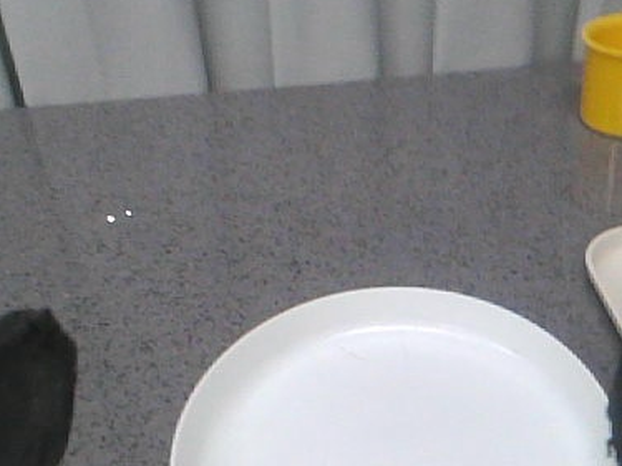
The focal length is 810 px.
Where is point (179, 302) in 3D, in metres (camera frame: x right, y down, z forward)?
(-0.073, 0.039, 0.464)

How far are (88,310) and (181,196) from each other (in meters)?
0.119

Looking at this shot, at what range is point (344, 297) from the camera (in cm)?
42.3

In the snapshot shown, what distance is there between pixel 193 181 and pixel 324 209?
0.336ft

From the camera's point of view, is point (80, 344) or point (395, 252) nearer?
point (80, 344)

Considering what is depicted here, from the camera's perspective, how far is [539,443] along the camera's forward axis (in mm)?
363

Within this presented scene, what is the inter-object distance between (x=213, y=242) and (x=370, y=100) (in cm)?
21.7

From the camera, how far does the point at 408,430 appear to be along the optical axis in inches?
14.78

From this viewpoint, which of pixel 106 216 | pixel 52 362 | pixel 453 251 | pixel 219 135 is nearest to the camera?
pixel 52 362

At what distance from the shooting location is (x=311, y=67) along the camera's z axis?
0.684 metres

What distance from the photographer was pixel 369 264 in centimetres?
47.8

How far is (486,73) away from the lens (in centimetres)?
68.3

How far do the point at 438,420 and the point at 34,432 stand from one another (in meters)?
0.306

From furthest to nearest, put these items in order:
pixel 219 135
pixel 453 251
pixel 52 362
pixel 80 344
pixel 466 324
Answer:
pixel 219 135
pixel 453 251
pixel 80 344
pixel 466 324
pixel 52 362

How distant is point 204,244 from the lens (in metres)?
0.508

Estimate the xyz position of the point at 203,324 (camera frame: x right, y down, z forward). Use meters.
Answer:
(-0.058, 0.049, 0.447)

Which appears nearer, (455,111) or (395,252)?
(395,252)

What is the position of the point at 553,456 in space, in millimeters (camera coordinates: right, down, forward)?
(105, 97, 357)

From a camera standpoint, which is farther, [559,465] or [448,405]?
[448,405]

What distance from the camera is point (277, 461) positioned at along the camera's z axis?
367 millimetres

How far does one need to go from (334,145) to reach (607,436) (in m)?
0.315

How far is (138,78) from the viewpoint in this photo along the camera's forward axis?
677 mm

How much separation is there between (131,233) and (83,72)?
0.690 feet
